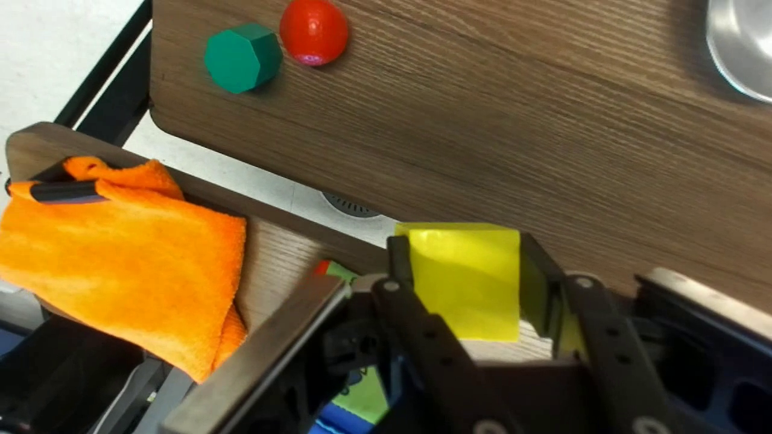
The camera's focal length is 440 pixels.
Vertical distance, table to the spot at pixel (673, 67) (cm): 0
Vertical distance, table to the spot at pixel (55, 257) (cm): 15
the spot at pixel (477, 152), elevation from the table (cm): 0
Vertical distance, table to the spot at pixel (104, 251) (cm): 14
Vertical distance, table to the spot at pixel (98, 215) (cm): 15
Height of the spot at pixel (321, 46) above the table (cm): 3
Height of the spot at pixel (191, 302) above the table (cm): 15
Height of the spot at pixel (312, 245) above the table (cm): 13
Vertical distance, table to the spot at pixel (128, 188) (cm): 15
